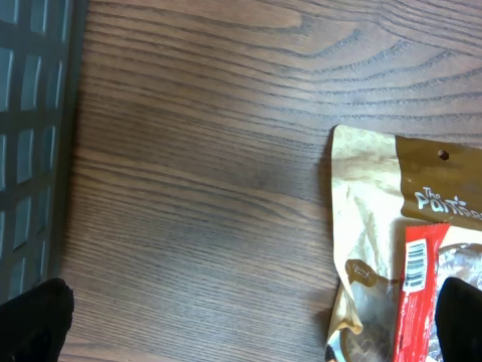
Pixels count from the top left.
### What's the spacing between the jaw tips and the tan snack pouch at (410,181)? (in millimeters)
I estimate 165 mm.

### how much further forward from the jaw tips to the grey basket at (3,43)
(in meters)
The grey basket at (3,43) is 0.076 m ahead.

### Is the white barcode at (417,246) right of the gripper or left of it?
Pretty sure it's right.

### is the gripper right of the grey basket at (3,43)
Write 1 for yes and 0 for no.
1

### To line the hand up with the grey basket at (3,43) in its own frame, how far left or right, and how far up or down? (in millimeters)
Aligning the claw with the grey basket at (3,43) in gripper coordinates takes 101 mm left and 65 mm up.

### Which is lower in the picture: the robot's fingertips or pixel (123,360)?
Pixel (123,360) is lower in the picture.

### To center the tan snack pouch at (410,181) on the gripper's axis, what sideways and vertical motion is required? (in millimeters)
Move the gripper 108 mm right and 22 mm down.

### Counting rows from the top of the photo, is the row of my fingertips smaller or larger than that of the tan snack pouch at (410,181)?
The row number is larger for the fingertips.

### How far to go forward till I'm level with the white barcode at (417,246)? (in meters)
Around 0.090 m forward.

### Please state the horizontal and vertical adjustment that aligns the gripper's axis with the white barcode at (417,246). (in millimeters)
To line the gripper up with the white barcode at (417,246) in its own frame, it should move 104 mm right and 50 mm down.

